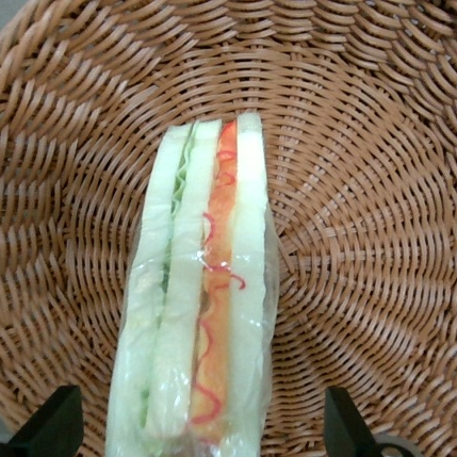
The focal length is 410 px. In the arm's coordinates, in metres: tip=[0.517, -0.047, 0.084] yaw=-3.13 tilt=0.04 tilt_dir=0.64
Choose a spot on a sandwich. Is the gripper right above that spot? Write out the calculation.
Sandwich: at (196, 309)
Spot straight below the gripper: (206, 393)
Error right in the image ≈ -0.001 m
Error up in the image ≈ 0.039 m
Image right, in the arm's axes = (cos(yaw), sin(yaw)) = (cos(-3.13), sin(-3.13)) = (-1.000, -0.012)
Image up, in the arm's axes = (-sin(yaw), cos(yaw)) = (0.012, -1.000)
Move = error right × image right + error up × image up = -0.001 × (-1.000, -0.012) + 0.039 × (0.012, -1.000) = (0.001, -0.039) m
Goal = tip + move = (0.517, -0.047) + (0.001, -0.039) = (0.518, -0.086) m
Length of the move = √(0.001² + (-0.039)²) = 0.039 m
Lined up (within 0.02 m)? 0.039 ≥ 0.02, so no
